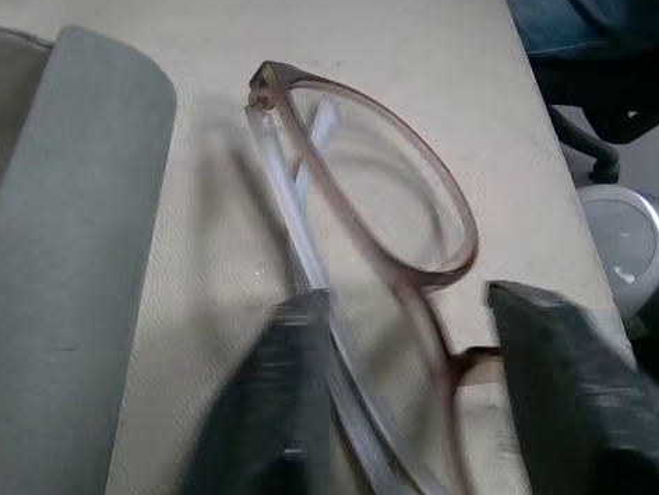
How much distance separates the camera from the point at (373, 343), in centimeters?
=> ~11.3 cm.
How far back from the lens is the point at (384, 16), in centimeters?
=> ~16.0 cm.
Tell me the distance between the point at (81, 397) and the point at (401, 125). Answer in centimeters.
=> ~9.1 cm.
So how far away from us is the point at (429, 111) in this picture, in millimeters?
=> ~147 mm.
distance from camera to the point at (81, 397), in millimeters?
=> ~80 mm.
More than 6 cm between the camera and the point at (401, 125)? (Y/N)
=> Y.
